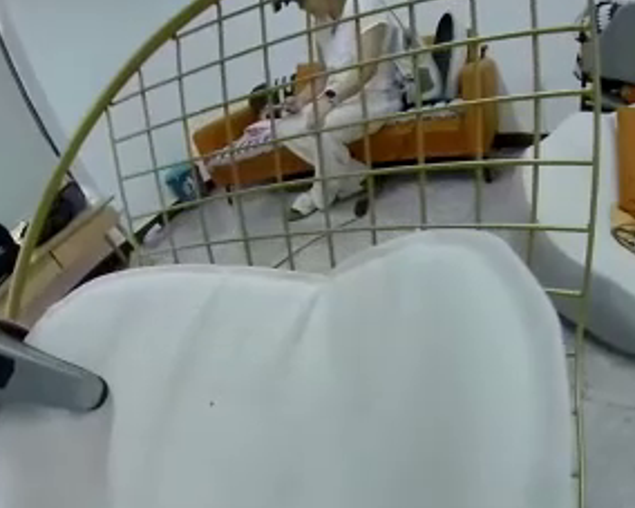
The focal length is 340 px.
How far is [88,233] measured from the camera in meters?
1.744

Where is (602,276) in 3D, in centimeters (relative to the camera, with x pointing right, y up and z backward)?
(58.7, -0.5, -56.4)

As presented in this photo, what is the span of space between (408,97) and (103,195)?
204.3 centimetres

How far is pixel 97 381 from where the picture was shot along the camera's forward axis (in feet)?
0.664

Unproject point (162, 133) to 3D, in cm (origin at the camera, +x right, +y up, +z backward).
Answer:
(-114.8, 93.0, -258.1)

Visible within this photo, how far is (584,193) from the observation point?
0.756 metres

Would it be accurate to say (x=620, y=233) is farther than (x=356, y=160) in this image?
No

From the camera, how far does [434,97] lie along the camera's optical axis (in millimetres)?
1468

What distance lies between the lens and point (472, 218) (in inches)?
49.24

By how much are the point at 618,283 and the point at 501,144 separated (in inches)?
61.40

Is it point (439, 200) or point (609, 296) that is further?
point (439, 200)

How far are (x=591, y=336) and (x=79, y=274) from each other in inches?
105.91

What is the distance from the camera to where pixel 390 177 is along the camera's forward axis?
1.827m

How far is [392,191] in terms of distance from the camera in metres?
1.664

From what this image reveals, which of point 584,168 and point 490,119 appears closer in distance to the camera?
point 584,168

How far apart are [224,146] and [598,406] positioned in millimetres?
2289

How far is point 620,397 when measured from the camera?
1.579 ft

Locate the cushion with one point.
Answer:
(314, 415)
